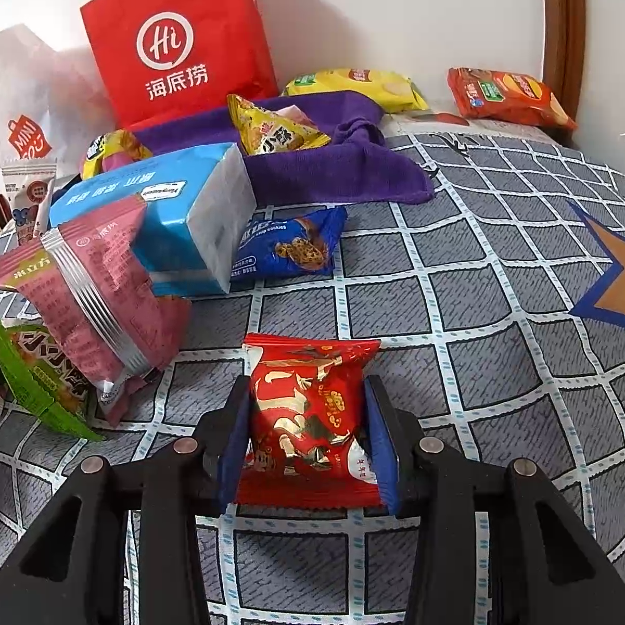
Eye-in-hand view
length estimate for the blue cookie packet located at (276,248):
0.05 m
closer: the red snack packet located at (307,459) or the blue cookie packet located at (276,248):
The red snack packet
lens-to-red paper bag located at (166,48) distance:
0.28 m
depth to the purple towel located at (354,168):
0.19 m
